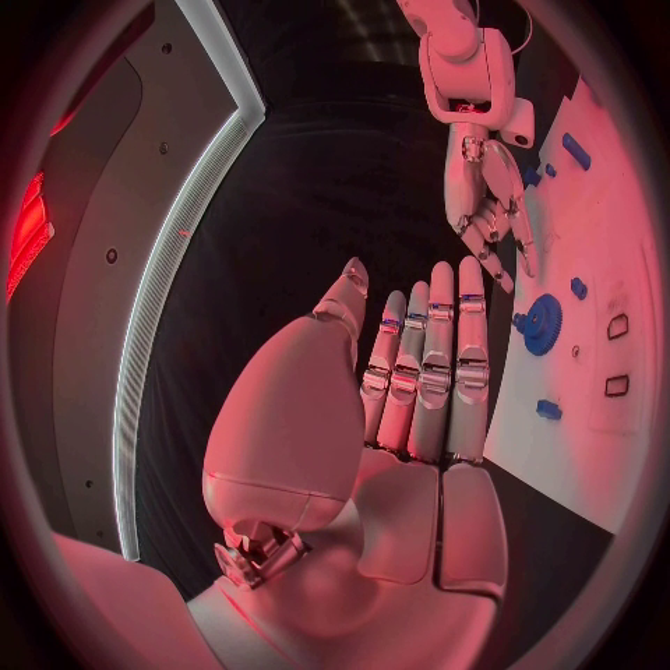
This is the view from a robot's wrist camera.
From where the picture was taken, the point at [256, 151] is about 96 centimeters away.
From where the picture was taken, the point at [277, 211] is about 74 centimeters away.
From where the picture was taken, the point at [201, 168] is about 91 centimeters away.
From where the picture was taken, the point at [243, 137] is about 104 centimeters away.
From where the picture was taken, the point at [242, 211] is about 83 centimeters away.
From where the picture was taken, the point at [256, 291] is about 69 centimeters away.
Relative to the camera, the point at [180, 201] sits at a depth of 87 centimeters.
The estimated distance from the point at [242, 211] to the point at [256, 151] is 47 centimeters.
